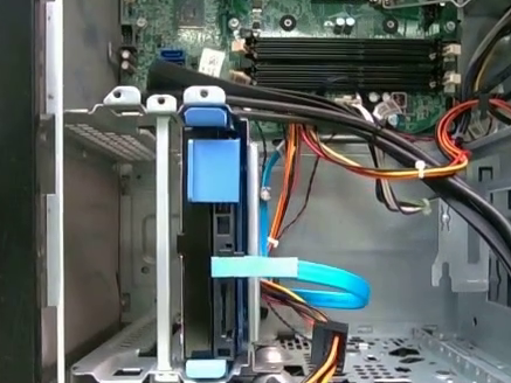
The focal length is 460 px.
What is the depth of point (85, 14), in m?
0.27
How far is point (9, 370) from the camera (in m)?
0.17
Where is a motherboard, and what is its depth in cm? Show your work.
Pixel: (288, 20)
Endpoints: (124, 42), (446, 42)
Apparent size = 446 − 124 = 322 px
True size ≈ 22.7 cm
Distance = focal length × true size / apparent size = 460 × 22.7 / 322 = 32.4 cm
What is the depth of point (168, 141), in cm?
19.8
